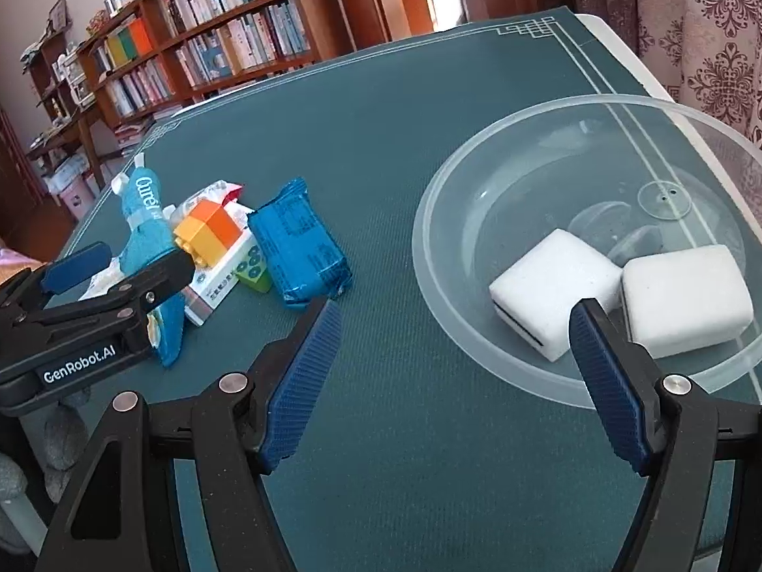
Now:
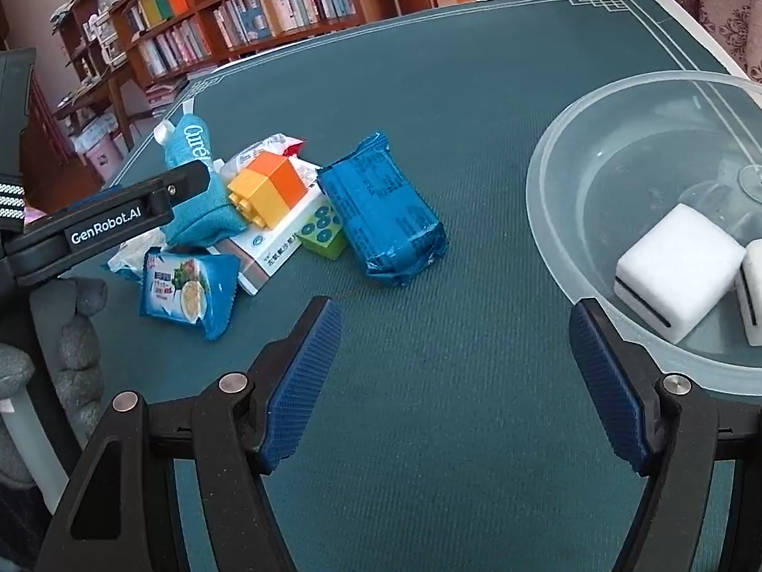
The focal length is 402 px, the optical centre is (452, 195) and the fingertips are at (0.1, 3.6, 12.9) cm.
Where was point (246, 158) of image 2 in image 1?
[191, 205]
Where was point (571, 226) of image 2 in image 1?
[459, 255]
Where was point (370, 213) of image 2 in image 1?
[287, 252]
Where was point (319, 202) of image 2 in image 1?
[251, 243]
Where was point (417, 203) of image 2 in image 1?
[326, 241]
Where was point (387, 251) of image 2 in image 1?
[301, 284]
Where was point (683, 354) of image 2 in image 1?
[537, 372]
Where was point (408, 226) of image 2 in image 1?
[318, 262]
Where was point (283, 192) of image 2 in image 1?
[220, 235]
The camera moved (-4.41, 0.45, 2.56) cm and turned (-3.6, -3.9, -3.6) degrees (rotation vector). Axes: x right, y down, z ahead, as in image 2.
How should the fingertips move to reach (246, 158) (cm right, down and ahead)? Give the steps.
In image 1: (191, 205)
Lens distortion: too large to triangulate
Estimated depth ≈ 27.6 cm
Right of the camera ≈ -15.6 cm
Down from the camera ≈ -2.8 cm
Offset = (right, down, depth) - fingertips = (-15.6, -2.8, 27.6) - (0.1, 3.6, 12.9) = (-15.7, -6.4, 14.7) cm
Would closing now pinch that exact spot? no
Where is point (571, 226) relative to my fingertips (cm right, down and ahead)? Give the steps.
In image 1: (459, 255)
Lens distortion: small
Corrected for the turn = (459, 255) rotated by (3.6, 3.9, 3.6) degrees = (483, 231)
Parallax in x = 483 - 571 = -88 px
Pixels from centre = 483 - 452 = 31 px
Depth = (focal length * move right - pixels from centre * move ahead) / parallax = (402 * (-4.41) - 31 * 2.56) / (-88) = (-1772.82 - 79.36) / (-88) = -1852.18 / (-88) = 21.0 cm
Right of the camera ≈ 6.4 cm
Down from the camera ≈ 1.7 cm
Offset = (right, down, depth) - fingertips = (6.4, 1.7, 21.0) - (0.1, 3.6, 12.9) = (6.3, -1.9, 8.1) cm
Would closing now pinch that exact spot? no
